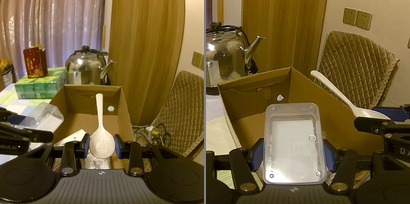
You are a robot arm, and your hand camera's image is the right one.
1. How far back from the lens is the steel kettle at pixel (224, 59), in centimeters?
That's 46.2 centimeters.
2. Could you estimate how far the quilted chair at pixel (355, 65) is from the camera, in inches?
That's 29.0 inches.
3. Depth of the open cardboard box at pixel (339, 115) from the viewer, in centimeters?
The open cardboard box at pixel (339, 115) sits about 33.5 centimeters away.
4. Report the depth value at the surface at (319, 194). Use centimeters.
5.7 centimeters from the camera.
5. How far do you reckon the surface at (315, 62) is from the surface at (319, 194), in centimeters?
Close to 100.3 centimeters.
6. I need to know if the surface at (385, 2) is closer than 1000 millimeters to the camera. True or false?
True.
